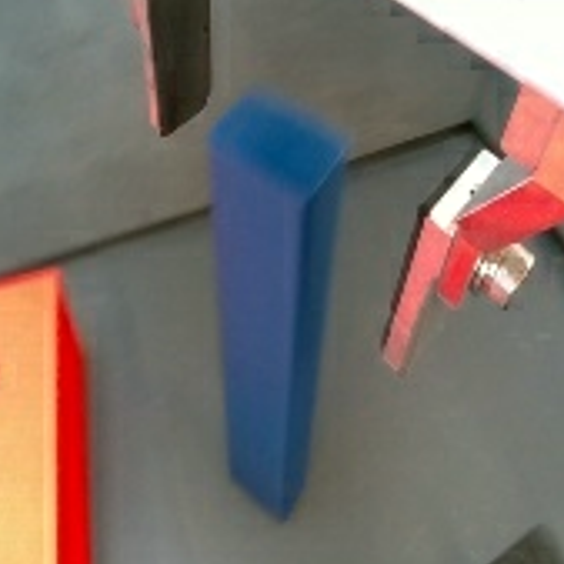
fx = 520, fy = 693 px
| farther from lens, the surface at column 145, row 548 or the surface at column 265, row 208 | The surface at column 145, row 548 |
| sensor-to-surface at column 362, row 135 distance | 36 centimetres |
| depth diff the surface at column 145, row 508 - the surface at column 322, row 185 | 11 centimetres |
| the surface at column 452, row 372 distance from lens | 28 centimetres |
